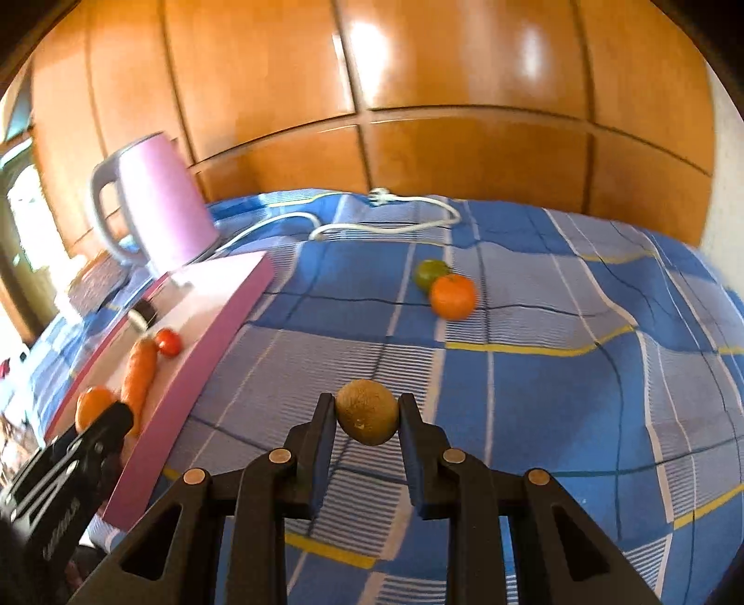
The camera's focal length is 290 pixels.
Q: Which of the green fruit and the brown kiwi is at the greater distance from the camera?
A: It's the green fruit.
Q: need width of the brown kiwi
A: My estimate is 2.5 cm.
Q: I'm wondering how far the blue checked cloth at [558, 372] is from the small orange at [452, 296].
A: Looks like 10.0 cm.
